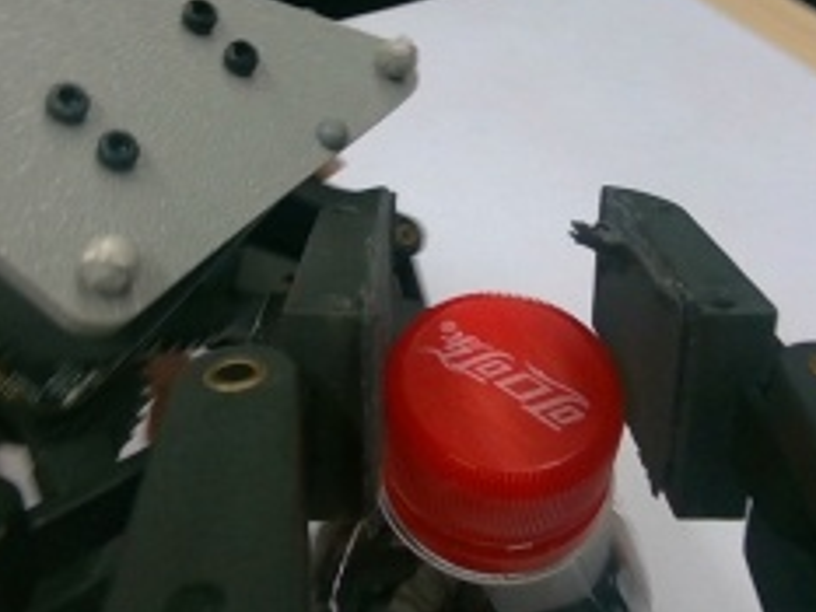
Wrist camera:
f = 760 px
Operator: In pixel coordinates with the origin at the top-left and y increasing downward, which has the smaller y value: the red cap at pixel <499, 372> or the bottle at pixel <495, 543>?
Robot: the red cap
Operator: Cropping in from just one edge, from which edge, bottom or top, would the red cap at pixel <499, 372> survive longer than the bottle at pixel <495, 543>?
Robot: bottom
